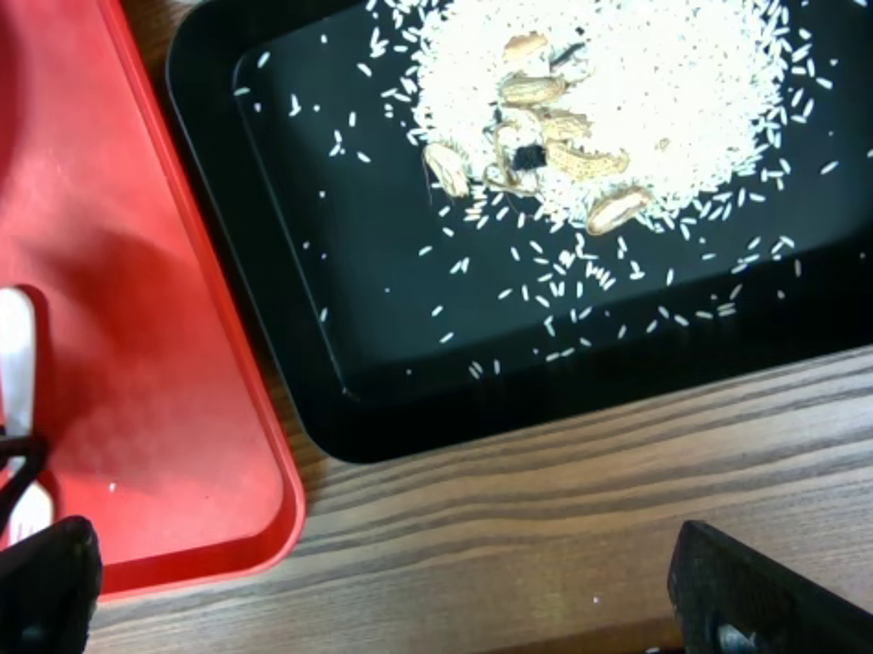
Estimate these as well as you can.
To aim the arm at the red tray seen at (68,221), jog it 147mm to the left and 3mm up.
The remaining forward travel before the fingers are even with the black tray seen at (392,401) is 169mm.
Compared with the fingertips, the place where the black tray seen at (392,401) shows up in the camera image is higher.
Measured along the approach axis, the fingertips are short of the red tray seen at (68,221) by 197mm.
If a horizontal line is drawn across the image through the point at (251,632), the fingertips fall above it.
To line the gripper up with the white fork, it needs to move 186mm to the left.
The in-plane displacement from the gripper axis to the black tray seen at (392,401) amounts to 3mm to the right and 76mm down.
